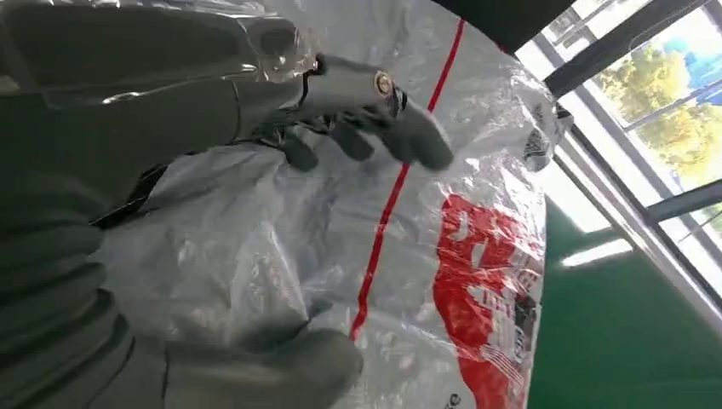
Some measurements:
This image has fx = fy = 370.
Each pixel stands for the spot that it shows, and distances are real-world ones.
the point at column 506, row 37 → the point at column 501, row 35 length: 0.2 inches
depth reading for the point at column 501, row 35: 13.2 inches
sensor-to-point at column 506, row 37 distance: 13.2 inches
